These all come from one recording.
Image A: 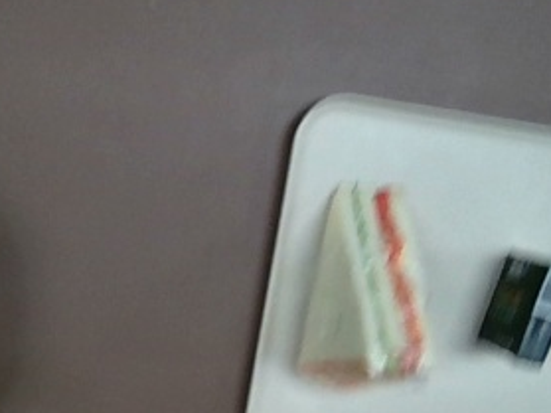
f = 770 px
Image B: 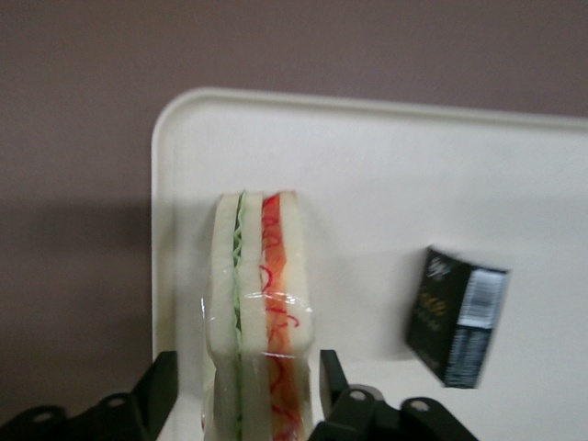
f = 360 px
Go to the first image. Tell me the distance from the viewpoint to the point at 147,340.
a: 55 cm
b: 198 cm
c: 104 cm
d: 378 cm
a
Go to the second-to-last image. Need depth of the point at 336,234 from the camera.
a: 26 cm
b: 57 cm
b
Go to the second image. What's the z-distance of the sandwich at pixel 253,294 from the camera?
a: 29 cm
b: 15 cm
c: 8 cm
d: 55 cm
b
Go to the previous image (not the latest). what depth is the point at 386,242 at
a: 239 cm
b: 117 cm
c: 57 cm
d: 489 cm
c
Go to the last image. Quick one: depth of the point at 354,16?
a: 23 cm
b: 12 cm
a
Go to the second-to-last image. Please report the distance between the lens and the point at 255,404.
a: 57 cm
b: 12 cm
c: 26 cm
a
